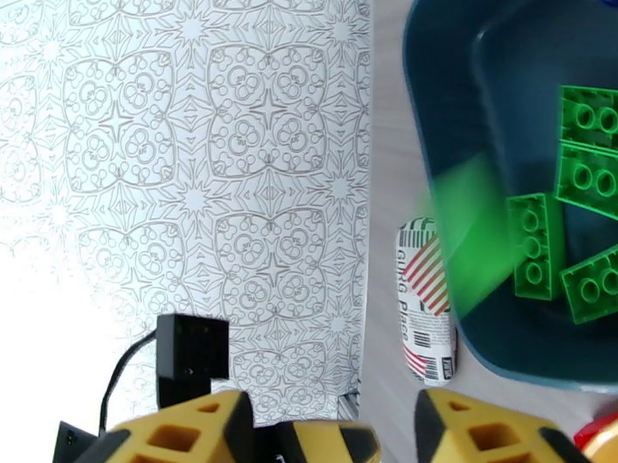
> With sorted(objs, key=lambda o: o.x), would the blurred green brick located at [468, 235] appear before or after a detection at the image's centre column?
after
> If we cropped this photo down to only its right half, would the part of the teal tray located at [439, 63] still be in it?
yes
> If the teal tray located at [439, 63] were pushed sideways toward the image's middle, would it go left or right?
left
